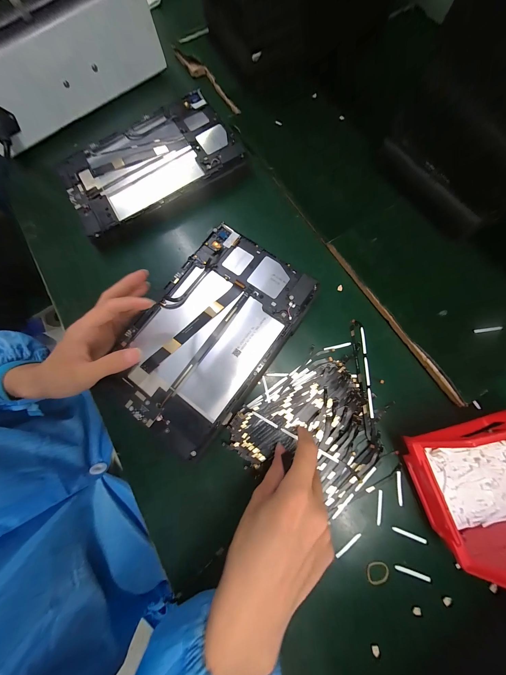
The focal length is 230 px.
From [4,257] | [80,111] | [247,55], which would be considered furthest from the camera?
[4,257]

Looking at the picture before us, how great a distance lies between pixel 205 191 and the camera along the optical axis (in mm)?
311

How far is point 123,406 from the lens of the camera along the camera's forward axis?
0.796 feet

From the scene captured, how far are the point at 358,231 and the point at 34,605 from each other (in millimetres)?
504

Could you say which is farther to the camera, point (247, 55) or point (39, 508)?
point (247, 55)

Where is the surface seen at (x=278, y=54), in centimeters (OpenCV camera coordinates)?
(3.4, -38.4, 31.8)

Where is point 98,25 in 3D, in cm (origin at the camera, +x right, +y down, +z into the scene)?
(-21.4, -42.9, 31.9)

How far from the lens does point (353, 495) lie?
234 mm

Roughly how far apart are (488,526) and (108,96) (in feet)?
2.441

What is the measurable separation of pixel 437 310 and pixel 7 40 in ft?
2.085

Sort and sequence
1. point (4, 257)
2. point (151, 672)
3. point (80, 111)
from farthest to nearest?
point (4, 257) > point (80, 111) > point (151, 672)

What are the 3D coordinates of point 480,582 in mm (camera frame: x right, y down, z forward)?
(216, 233, 217)

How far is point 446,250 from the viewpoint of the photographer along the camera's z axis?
283 mm

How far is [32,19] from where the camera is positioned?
0.969 feet

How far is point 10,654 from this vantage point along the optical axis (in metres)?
0.166

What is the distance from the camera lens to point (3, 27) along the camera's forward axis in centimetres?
28.5

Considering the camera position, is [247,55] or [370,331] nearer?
[370,331]

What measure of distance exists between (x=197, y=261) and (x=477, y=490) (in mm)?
378

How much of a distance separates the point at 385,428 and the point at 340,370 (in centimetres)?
7.8

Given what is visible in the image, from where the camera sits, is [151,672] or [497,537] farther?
[497,537]

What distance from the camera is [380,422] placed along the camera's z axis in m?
0.253

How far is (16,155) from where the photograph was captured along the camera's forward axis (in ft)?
1.223

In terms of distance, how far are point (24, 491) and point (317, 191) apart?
1.593 feet
